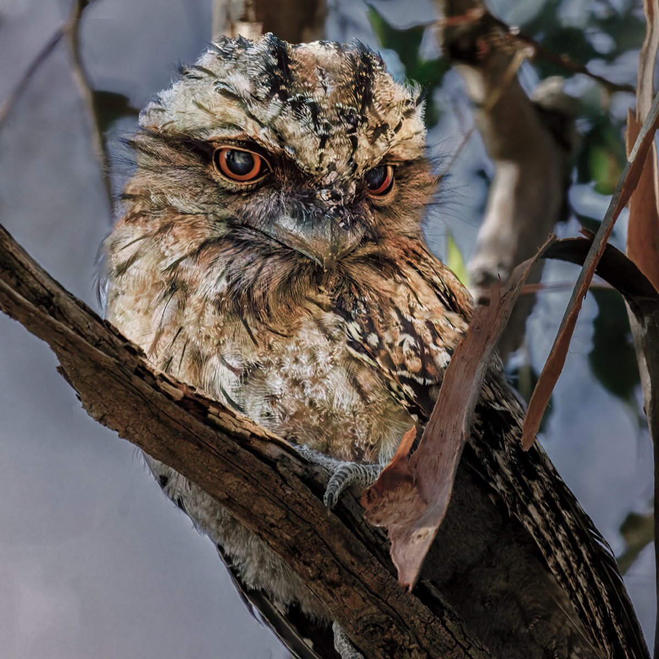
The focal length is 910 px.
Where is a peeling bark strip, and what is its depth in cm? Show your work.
Position in the image: (441, 439)
Opposite edges: (398, 581), (554, 236)
Size in the image = √((554 − 398)² + (581 − 236)²) = 379 px
Physical size ≈ 12.5 cm
Depth = focal length × physical size ÷ size in the image = 910 × 12.5 ÷ 379 = 30.0 cm
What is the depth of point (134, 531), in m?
0.412
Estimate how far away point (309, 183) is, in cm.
38.0
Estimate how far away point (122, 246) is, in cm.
40.0
